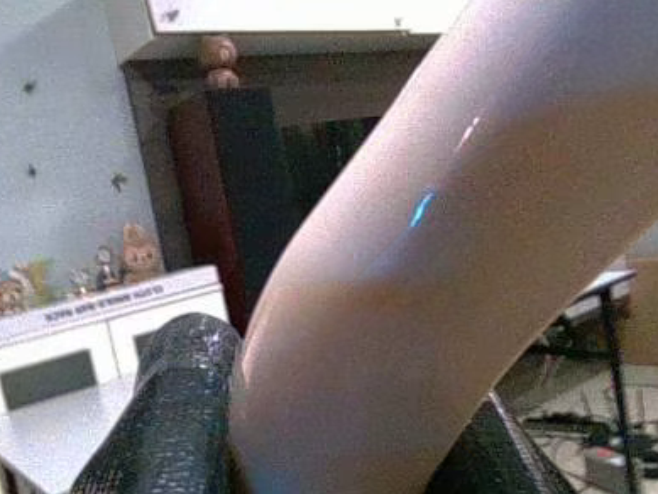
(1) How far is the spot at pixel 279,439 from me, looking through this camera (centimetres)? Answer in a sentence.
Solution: From where the picture was taken, the spot at pixel 279,439 is about 6.0cm away.
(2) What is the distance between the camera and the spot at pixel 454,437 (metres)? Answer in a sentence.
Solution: The spot at pixel 454,437 lies at roughly 0.061m from the camera.
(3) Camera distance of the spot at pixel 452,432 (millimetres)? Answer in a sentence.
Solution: In this image, the depth of the spot at pixel 452,432 is roughly 61mm.
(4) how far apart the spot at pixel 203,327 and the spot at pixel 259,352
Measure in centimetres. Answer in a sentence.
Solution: Measured point to point, the spot at pixel 203,327 and the spot at pixel 259,352 are 3.3cm apart.
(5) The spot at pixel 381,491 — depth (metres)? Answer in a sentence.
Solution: From the viewpoint of this photo, the spot at pixel 381,491 is 0.061m away.
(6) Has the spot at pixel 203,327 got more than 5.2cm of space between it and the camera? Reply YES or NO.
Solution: YES
